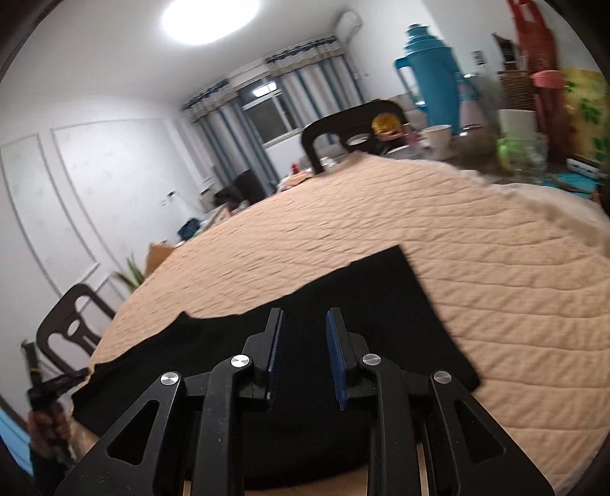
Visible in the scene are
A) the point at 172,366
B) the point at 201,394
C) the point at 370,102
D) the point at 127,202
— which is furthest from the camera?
the point at 127,202

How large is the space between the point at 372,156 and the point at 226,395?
67.9 cm

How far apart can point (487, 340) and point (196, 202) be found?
3.61m

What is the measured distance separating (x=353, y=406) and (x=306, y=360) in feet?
0.37

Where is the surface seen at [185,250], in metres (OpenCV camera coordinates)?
(-0.393, -0.018, 0.719)

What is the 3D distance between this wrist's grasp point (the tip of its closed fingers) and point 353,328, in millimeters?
65

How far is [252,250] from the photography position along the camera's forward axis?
448 mm

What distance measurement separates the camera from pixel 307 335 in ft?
0.63

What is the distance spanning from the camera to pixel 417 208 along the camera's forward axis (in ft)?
1.03

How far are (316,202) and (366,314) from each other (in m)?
0.38

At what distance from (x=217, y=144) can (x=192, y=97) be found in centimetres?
115.2

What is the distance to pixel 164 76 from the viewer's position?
214.5 cm

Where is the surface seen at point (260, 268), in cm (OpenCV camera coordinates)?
(-6.7, 2.0, 37.3)

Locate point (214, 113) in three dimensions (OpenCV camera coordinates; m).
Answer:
(-1.670, -2.670, 3.598)

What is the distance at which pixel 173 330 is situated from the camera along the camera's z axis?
0.29 meters

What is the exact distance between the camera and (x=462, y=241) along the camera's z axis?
217 millimetres

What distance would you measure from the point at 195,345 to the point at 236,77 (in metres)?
4.68

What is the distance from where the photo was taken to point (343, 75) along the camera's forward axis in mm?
3322

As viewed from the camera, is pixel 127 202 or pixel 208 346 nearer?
pixel 208 346

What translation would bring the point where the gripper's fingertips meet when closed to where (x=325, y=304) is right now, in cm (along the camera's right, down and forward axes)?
(1.9, 0.7, 8.0)

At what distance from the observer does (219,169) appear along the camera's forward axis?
4.15 meters

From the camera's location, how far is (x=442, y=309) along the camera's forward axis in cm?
16.9

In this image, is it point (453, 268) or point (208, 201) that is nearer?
point (453, 268)

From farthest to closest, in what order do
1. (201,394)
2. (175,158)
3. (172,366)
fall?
(175,158), (172,366), (201,394)

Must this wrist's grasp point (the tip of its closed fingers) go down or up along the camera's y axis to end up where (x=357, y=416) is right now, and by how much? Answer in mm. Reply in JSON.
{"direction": "down", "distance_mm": 66}

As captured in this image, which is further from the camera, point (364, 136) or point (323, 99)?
point (323, 99)

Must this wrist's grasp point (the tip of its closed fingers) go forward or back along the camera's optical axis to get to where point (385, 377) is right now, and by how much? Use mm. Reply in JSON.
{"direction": "back", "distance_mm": 60}
